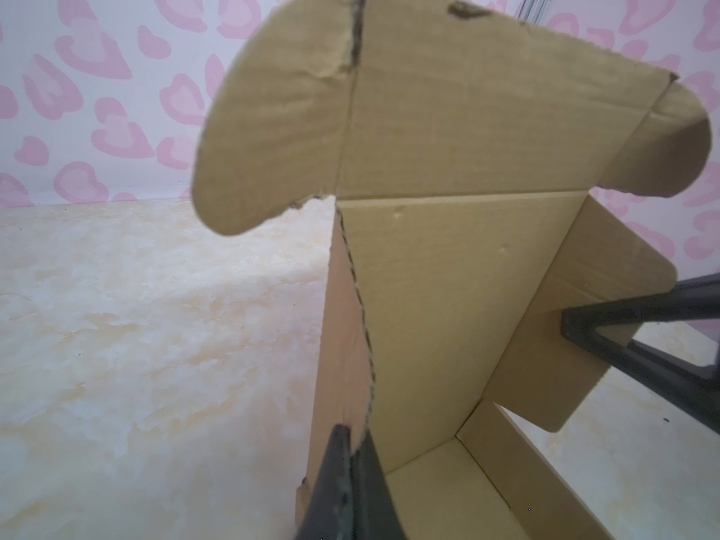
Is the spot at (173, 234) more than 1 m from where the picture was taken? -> No
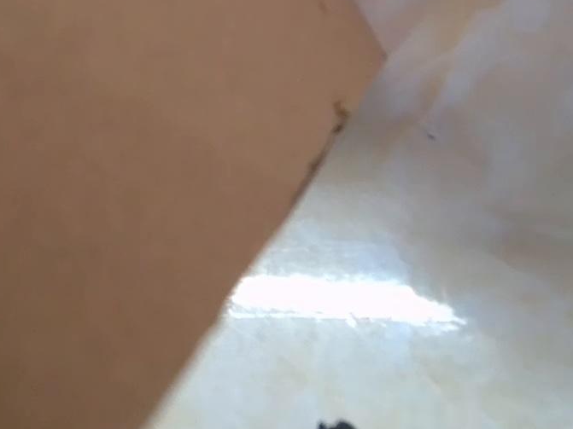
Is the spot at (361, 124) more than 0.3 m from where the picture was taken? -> No
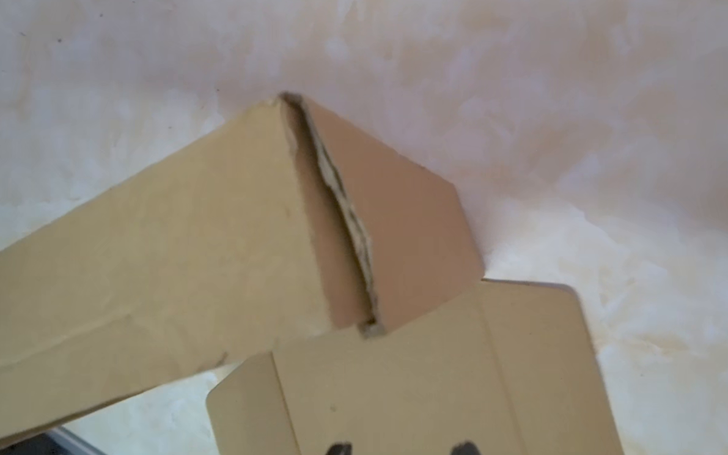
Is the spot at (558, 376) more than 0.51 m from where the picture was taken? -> No
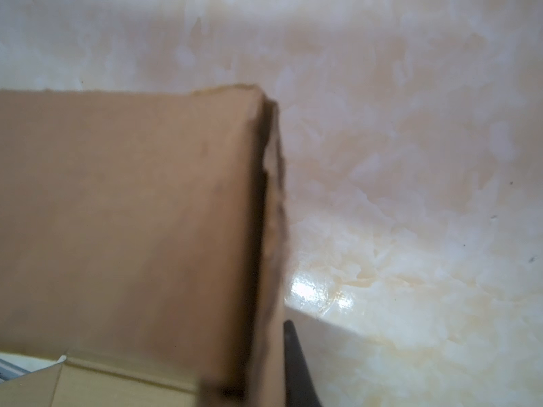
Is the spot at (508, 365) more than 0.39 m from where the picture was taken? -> No
